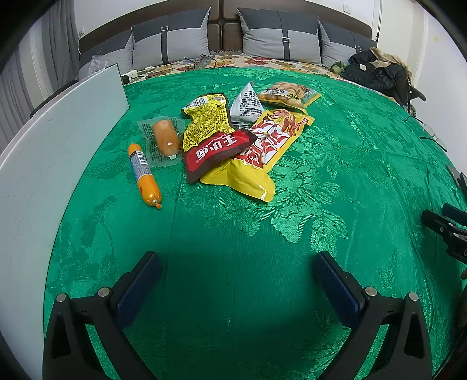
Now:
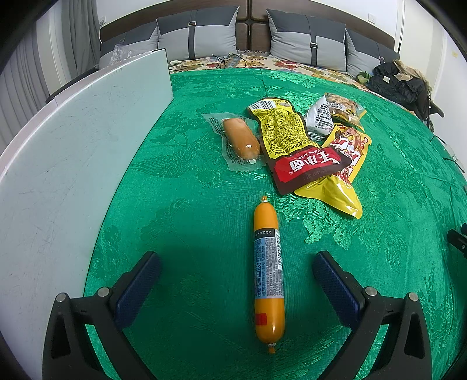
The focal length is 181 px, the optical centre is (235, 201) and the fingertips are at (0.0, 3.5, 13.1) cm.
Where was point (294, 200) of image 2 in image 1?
[200, 188]
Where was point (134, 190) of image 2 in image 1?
[83, 192]
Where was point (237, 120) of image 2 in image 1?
[162, 122]
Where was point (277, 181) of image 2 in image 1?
[187, 172]
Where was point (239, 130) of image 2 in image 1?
[161, 130]
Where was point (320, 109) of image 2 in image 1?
[244, 97]
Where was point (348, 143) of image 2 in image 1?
[272, 126]
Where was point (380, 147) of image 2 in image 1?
[330, 127]
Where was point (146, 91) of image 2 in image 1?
[97, 107]
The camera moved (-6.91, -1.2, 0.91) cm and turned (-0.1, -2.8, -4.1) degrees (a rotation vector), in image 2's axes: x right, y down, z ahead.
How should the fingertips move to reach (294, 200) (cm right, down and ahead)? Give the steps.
Match in image 1: (200, 188)
Lens distortion: small
Without the rotation = (200, 188) rotated by (0.1, 2.8, 4.1) degrees = (210, 186)
Disparity in x = 210 − 294 = -84 px
Pixels from centre = 210 − 235 = -25 px
Depth = (focal length × move right − pixels from centre × move ahead) / disparity = (181 × (-6.91) − (-25) × 0.91) / (-84) = (-1250.71 − (-22.75)) / (-84) = -1227.96 / (-84) = 14.6 cm
Right of the camera = (x − centre x) × depth / focal length = (294 − 235) × 14.6 / 181 = 4.8 cm
Down from the camera = (y − centre y) × depth / focal length = (200 − 201) × 14.6 / 181 = -0.1 cm
Offset = (right, down, depth) − fingertips = (4.8, -0.1, 14.6) − (0.0, 3.5, 13.1) = (4.8, -3.6, 1.5) cm
Between the fingers? no
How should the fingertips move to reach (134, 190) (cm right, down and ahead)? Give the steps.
Match in image 1: (83, 192)
Lens distortion: too large to triangulate
Depth ≈ 15.0 cm
Right of the camera ≈ -9.5 cm
Down from the camera ≈ -1.0 cm
Offset = (right, down, depth) − fingertips = (-9.5, -1.0, 15.0) − (0.0, 3.5, 13.1) = (-9.5, -4.5, 1.9) cm
Between the fingers? no
